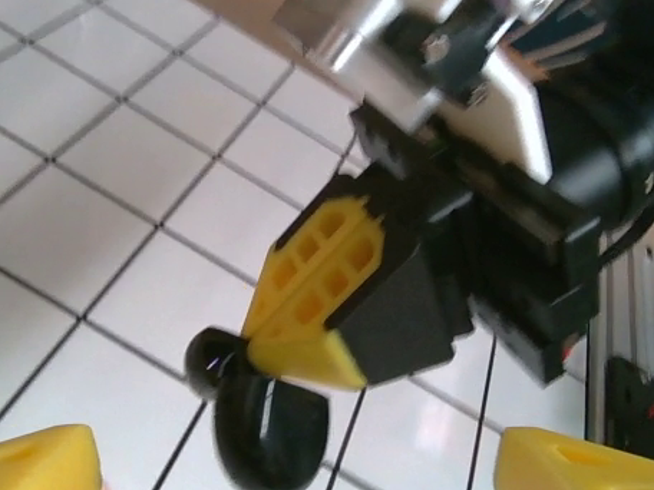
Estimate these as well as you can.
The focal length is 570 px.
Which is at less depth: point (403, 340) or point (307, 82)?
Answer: point (403, 340)
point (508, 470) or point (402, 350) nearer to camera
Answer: point (508, 470)
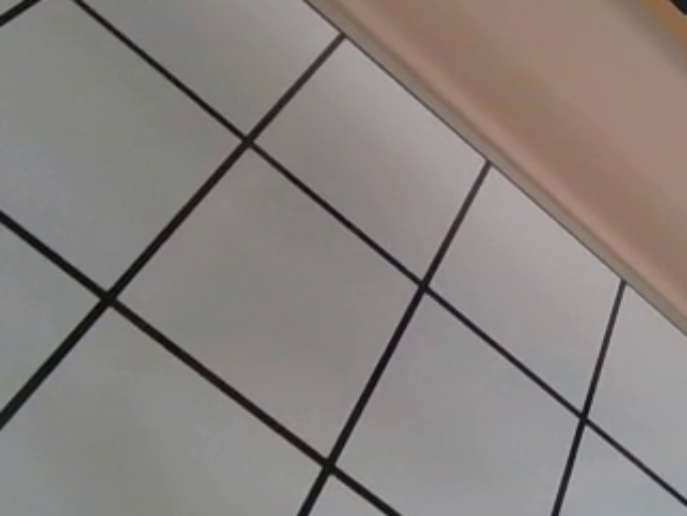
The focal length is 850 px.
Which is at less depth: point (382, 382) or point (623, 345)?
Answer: point (382, 382)
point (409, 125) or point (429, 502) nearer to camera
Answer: point (429, 502)
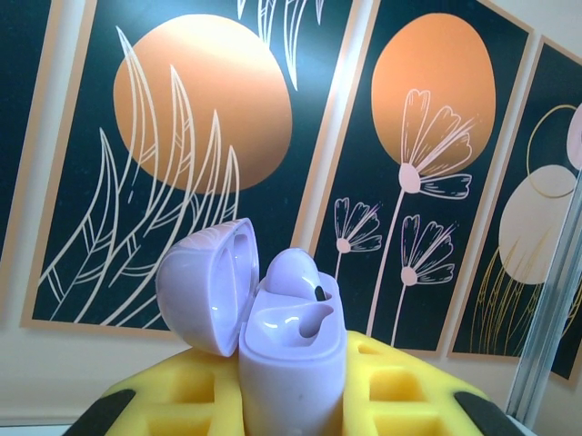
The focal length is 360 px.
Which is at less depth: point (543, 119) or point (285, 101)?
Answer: point (285, 101)
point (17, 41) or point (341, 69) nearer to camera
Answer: point (17, 41)
